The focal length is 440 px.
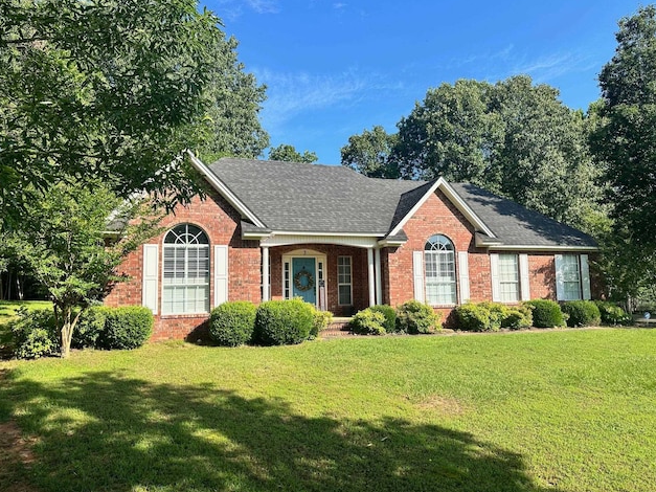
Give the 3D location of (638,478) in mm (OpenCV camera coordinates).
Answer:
(3002, 2249, 4234)

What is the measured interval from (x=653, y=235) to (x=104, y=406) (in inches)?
913

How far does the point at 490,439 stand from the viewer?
17.3 feet

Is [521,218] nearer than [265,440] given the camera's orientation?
No

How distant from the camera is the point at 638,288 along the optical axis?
18195 mm

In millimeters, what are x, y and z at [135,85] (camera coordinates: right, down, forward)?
(-2273, -1896, 5159)

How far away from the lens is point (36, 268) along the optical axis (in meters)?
9.28

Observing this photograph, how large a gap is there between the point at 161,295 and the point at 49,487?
8.98 metres

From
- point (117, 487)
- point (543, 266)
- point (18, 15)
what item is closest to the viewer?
point (117, 487)

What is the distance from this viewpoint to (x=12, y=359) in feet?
31.9

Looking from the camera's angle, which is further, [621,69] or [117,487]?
[621,69]

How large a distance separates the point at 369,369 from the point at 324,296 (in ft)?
27.6

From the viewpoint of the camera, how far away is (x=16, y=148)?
3.86m

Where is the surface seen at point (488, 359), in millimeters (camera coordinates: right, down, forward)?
(3684, 2614, 10080)

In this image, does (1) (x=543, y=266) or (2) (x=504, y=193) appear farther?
(2) (x=504, y=193)

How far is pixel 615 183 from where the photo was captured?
21601 millimetres

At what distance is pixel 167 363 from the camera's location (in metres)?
9.56

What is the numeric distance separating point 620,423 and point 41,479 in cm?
683

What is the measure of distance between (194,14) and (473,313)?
1315cm

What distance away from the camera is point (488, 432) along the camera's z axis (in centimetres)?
549

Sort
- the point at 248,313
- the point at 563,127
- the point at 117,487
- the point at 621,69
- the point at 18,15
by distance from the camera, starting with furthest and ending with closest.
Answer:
the point at 563,127, the point at 621,69, the point at 248,313, the point at 18,15, the point at 117,487

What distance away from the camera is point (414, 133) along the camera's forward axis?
39.2 metres

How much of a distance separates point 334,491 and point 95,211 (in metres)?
8.19
